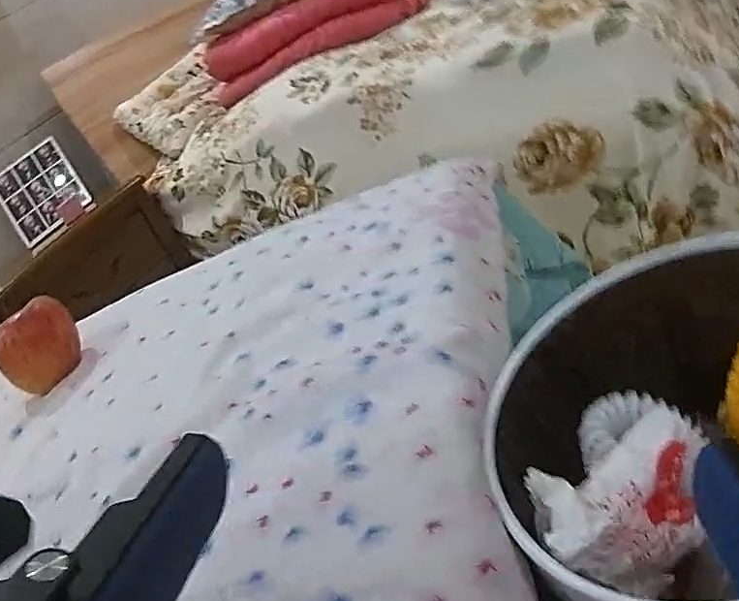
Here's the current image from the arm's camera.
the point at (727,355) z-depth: 29.1 cm.
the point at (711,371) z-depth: 29.9 cm.
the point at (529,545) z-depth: 19.3 cm.
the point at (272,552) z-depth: 22.6 cm.
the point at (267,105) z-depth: 132.3 cm.
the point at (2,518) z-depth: 16.0 cm.
